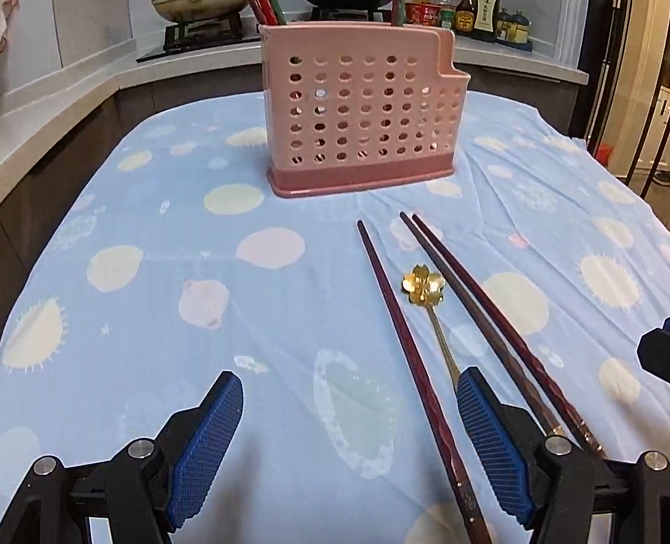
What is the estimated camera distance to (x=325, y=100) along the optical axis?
0.862 feet

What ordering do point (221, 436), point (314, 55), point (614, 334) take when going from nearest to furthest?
point (221, 436), point (614, 334), point (314, 55)

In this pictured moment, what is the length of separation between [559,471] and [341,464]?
0.109 m

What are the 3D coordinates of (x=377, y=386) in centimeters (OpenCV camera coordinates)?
(2.2, 5.8, 18.0)

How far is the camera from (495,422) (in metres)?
0.084

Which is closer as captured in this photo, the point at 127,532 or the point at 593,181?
the point at 127,532

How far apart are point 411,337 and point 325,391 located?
5.8 centimetres

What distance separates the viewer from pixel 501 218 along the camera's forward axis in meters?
0.294

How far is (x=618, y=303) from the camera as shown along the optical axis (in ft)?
0.725

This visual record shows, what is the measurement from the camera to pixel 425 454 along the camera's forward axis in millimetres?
152

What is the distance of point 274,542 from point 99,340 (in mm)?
159

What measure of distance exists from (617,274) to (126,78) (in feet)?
3.041

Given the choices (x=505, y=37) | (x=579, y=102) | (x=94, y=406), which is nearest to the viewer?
(x=94, y=406)

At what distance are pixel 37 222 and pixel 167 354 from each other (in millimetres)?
417

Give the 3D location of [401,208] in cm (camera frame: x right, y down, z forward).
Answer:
(5.5, -5.3, 30.0)

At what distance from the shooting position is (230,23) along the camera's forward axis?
87.6 centimetres

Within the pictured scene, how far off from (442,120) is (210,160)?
0.790ft

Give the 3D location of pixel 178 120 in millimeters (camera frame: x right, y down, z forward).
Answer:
(-232, -222, 474)

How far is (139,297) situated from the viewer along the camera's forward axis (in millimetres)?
223

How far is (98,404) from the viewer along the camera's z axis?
0.164 m

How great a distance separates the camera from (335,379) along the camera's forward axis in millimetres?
184

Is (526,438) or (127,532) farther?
(526,438)

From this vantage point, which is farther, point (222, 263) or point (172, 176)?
point (172, 176)
